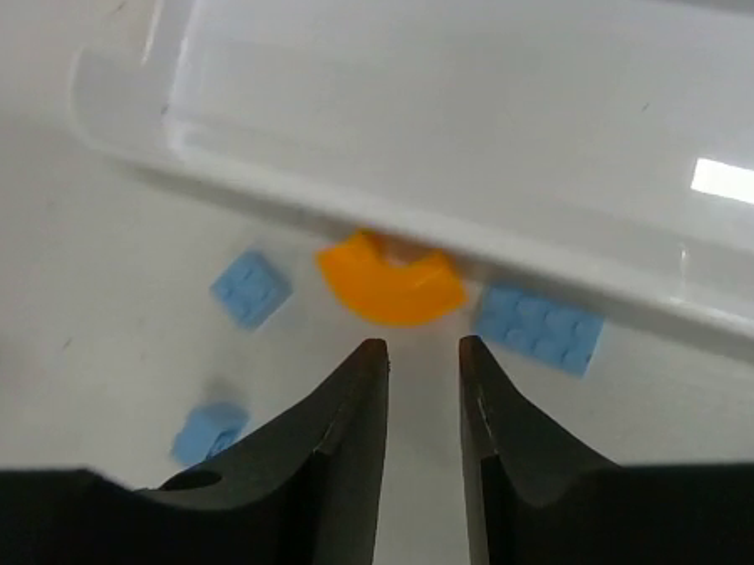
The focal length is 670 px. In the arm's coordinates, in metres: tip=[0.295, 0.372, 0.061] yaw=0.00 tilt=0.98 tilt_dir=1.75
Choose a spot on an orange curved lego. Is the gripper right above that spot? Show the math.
Orange curved lego: pixel (387, 294)
Spot straight below the gripper: (457, 346)
Offset right in the picture ~ -0.017 m
Offset up in the picture ~ 0.015 m
Picture right, in the arm's axes = (cos(yaw), sin(yaw)) = (cos(0.00), sin(0.00)) = (1.000, 0.000)
Picture up, in the arm's axes = (-sin(yaw), cos(yaw)) = (0.000, 1.000)
Move = offset right * picture right + offset up * picture up = -0.017 * (1.000, 0.000) + 0.015 * (0.000, 1.000) = (-0.017, 0.015) m
New position = tip + move = (0.295, 0.372) + (-0.017, 0.015) = (0.278, 0.387) m
Distance to move = sqrt((-0.017)**2 + 0.015**2) = 0.023 m
Lined up (within 0.02 m)? 0.023 >= 0.02, so no
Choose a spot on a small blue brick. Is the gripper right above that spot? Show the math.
Small blue brick: pixel (552, 332)
Spot straight below the gripper: (457, 346)
Offset right in the picture ~ 0.026 m
Offset up in the picture ~ 0.004 m
Picture right, in the arm's axes = (cos(yaw), sin(yaw)) = (cos(0.00), sin(0.00)) = (1.000, 0.000)
Picture up, in the arm's axes = (-sin(yaw), cos(yaw)) = (0.000, 1.000)
Move = offset right * picture right + offset up * picture up = 0.026 * (1.000, 0.000) + 0.004 * (0.000, 1.000) = (0.026, 0.004) m
New position = tip + move = (0.295, 0.372) + (0.026, 0.004) = (0.321, 0.376) m
Distance to move = sqrt(0.026**2 + 0.004**2) = 0.026 m
Lined up (within 0.02 m)? 0.026 >= 0.02, so no
